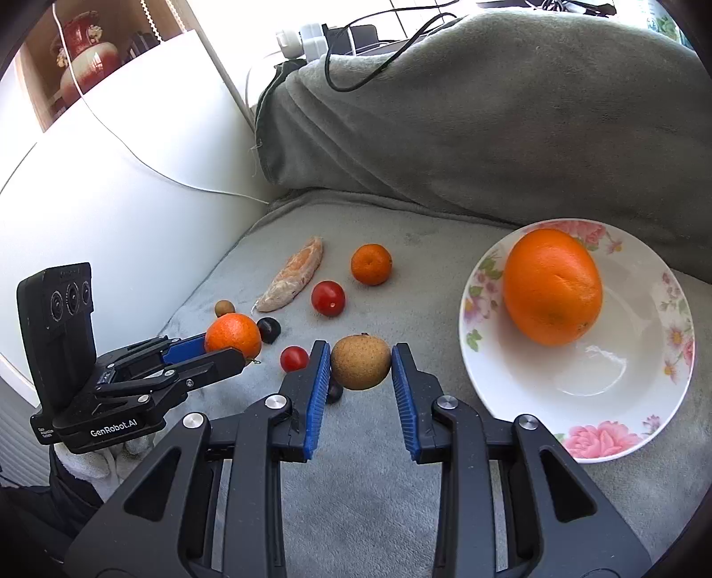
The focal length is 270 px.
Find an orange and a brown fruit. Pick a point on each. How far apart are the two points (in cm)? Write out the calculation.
Orange: pixel (552, 290), depth ≈ 11.4 cm
Brown fruit: pixel (359, 358), depth ≈ 11.4 cm
Gap in the image plane ≈ 10.2 cm
Depth gap = 11.4 - 11.4 = 0.0 cm
Total distance = sqrt(gap in the image plane^2 + depth gap^2) = sqrt(10.2^2 + 0.0^2) = 10.2 cm
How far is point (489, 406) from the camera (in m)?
0.116
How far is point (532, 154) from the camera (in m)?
0.159
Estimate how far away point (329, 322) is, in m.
0.240
